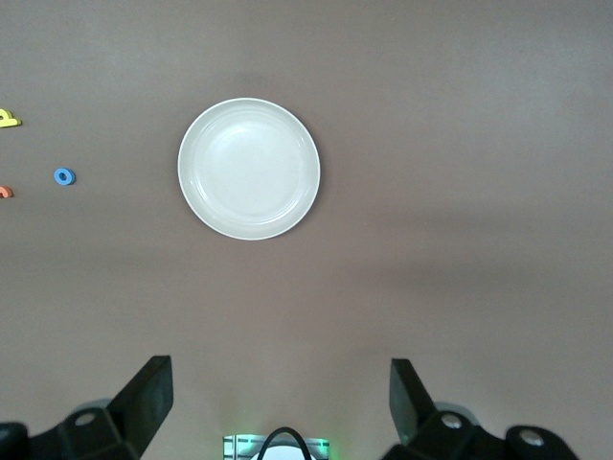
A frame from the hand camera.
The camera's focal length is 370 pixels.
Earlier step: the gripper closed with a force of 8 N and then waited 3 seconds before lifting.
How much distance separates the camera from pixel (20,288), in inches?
23.2
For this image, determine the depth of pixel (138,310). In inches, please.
23.7
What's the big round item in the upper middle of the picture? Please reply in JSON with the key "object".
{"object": "plate"}
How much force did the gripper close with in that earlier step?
The gripper closed with a force of 8 N.
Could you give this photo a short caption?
Robot gripper above a sparse tabletop
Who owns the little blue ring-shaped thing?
Can't tell from the photo
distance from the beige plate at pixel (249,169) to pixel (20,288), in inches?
16.7
